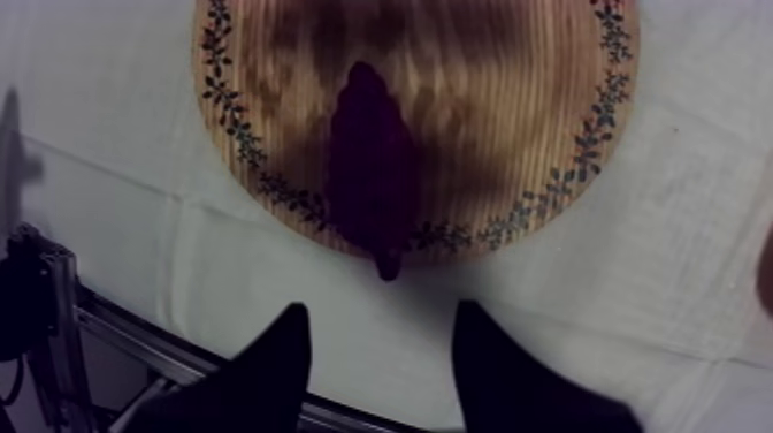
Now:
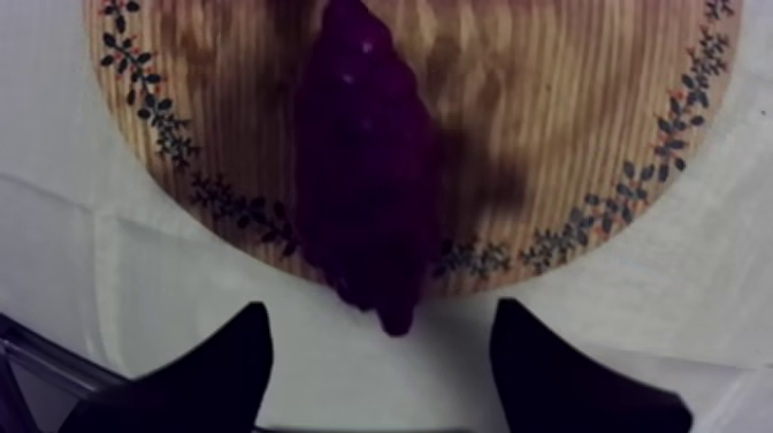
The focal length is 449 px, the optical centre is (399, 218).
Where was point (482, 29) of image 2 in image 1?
[449, 82]
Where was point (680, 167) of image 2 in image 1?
[596, 171]
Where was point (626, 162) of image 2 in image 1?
[552, 168]
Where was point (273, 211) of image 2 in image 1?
[313, 199]
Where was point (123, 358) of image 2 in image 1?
[186, 321]
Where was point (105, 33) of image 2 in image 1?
[206, 77]
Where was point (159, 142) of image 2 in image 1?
[239, 150]
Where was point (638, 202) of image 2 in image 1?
[565, 196]
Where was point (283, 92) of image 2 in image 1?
[324, 122]
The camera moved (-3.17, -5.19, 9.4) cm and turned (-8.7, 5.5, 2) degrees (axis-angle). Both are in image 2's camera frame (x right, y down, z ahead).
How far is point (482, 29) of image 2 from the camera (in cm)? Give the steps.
Match in image 1: (449, 82)
Lens distortion: too large to triangulate
Estimated depth ≈ 16.9 cm
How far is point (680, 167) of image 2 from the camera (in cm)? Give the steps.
Match in image 1: (596, 171)
Lens distortion: too large to triangulate
Estimated depth ≈ 17.9 cm
